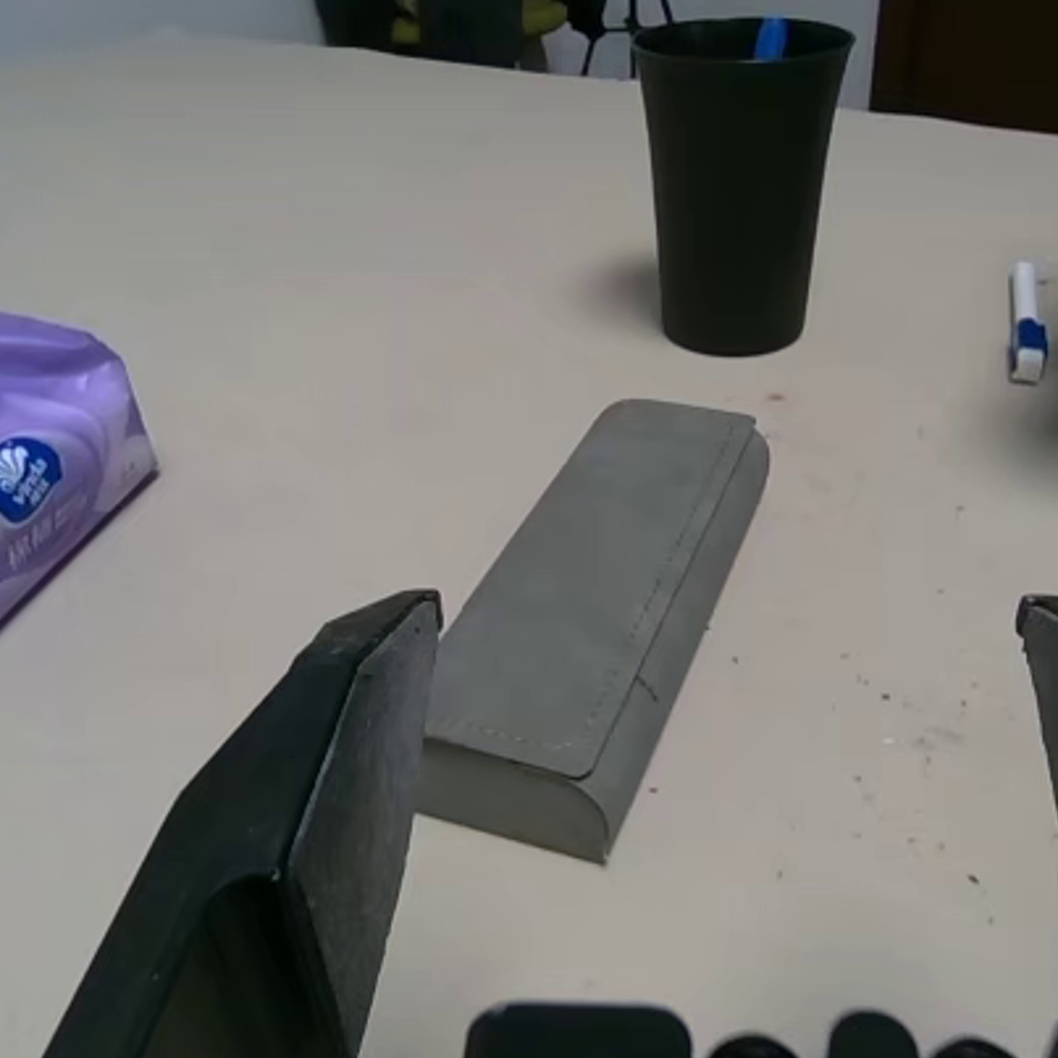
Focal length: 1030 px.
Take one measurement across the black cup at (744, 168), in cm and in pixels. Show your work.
True span ≈ 13.2 cm
Endpoints: (744, 19), (744, 355)
Apparent span = 355 − 19 = 336 px
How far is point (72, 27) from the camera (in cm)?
141.7
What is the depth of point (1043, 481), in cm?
33.1
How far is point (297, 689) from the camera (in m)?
0.094
